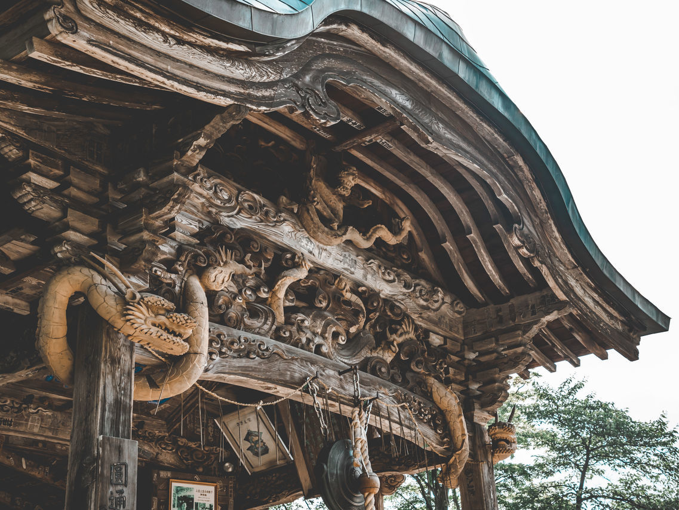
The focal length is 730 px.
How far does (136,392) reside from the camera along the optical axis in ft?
14.6

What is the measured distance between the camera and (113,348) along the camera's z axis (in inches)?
160

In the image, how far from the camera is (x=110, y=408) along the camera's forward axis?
12.7 ft

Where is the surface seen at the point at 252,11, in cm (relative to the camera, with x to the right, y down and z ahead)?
(-45, -127, 379)

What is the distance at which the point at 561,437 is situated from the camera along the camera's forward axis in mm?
15588

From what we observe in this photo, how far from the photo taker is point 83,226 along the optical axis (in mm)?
4279

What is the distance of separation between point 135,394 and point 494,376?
4.37 m

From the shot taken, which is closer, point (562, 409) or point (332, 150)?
point (332, 150)

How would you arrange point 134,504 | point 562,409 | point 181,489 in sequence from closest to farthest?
point 134,504 → point 181,489 → point 562,409

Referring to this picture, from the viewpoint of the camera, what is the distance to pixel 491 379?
776 cm

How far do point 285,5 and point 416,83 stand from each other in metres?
1.41

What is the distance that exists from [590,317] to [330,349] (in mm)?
2983

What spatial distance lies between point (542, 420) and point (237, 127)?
1273 cm

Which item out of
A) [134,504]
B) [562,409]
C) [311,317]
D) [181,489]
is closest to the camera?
[134,504]

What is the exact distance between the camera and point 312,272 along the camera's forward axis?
607 cm

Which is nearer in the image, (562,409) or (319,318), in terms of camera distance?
(319,318)

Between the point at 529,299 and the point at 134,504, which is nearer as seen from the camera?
the point at 134,504

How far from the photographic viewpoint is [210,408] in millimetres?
7850

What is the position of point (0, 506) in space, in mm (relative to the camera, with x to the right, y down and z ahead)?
(-2981, 2208, 6386)

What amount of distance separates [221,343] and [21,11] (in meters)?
2.41

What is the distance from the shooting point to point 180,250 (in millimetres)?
4899

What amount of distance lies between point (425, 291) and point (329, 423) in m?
2.00

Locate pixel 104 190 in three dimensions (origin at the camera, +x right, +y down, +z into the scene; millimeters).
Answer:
(-1436, -394, 4431)
